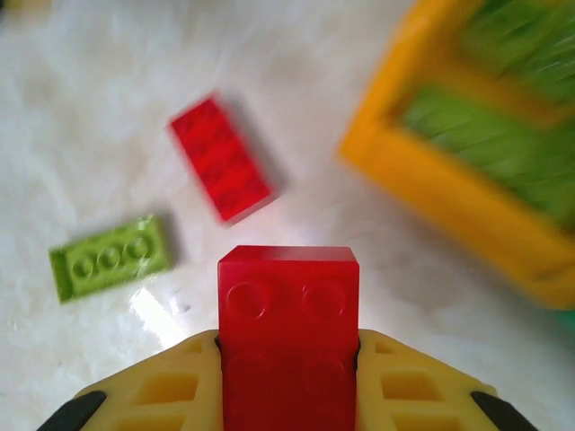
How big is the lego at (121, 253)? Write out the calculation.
Real size ≈ 6.5 cm
Endpoints: (54, 275), (164, 240)
Size in pixels = √((164 − 54)² + (275 − 240)²) = 115 px
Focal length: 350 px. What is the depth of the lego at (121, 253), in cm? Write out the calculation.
Depth = focal length × real size ÷ size in pixels = 350 × 6.5 ÷ 115 = 19.8 cm
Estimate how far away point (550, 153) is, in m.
0.168
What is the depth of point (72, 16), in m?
0.223
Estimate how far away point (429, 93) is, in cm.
17.7
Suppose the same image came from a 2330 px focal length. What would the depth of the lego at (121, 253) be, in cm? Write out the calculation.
Depth = focal length × real size ÷ size in pixels = 2330 × 6.5 ÷ 115 = 131.7 cm
